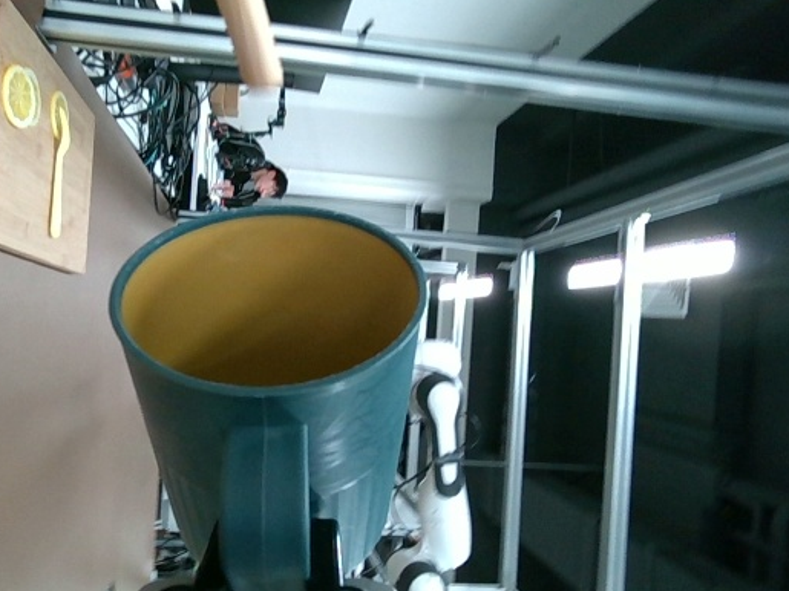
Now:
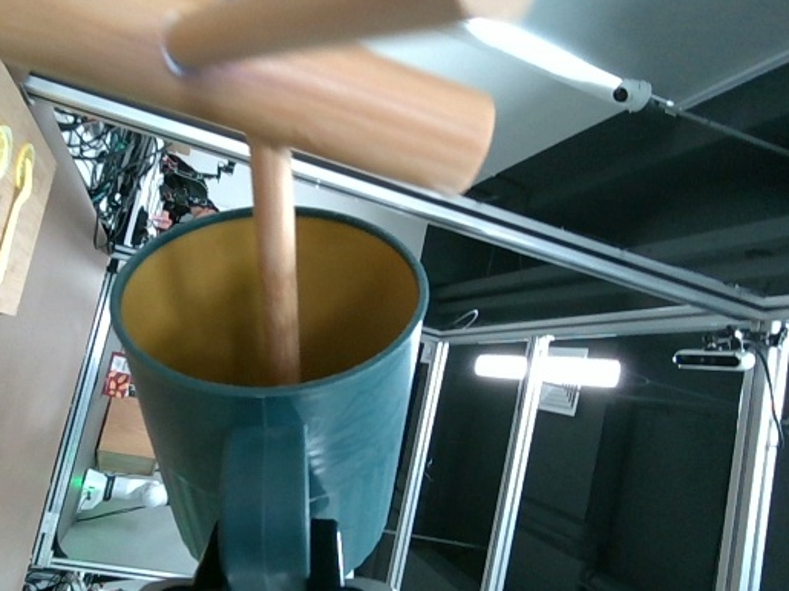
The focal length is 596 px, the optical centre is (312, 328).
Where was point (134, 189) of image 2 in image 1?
[185, 150]
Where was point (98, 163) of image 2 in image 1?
[142, 123]
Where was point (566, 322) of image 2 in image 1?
[661, 195]
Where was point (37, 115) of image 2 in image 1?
[62, 62]
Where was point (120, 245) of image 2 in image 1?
[185, 211]
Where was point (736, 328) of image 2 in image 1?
out of view
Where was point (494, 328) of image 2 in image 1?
[581, 223]
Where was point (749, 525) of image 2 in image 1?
out of view
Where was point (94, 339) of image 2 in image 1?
hidden
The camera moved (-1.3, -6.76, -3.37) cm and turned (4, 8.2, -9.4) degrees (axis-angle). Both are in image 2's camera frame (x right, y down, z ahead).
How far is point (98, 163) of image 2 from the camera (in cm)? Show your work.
Same point in image 1: (142, 123)
Lens distortion: small
Corrected for the turn = (142, 123) rotated by (-4, -8.2, 9.4) degrees = (85, 127)
Disparity in y = 127 − 163 = -36 px
Pixels from centre = 127 − 328 = -201 px
Depth = (focal length × move down − pixels from centre × move ahead) ÷ disparity = (596 × (-6.76) − (-201) × (-3.37)) ÷ (-36) = (-4028.96 − 677.37) ÷ (-36) = -4706.33 ÷ (-36) = 130.7 cm
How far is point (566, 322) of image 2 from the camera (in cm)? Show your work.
Same point in image 1: (661, 195)
Lens distortion: small
Corrected for the turn = (661, 195) rotated by (-4, -8.2, 9.4) degrees = (564, 293)
Disparity in y = 293 − 322 = -29 px
Pixels from centre = 293 − 328 = -35 px
Depth = (focal length × move down − pixels from centre × move ahead) ÷ disparity = (596 × (-6.76) − (-35) × (-3.37)) ÷ (-29) = (-4028.96 − 117.95) ÷ (-29) = -4146.91 ÷ (-29) = 143.0 cm
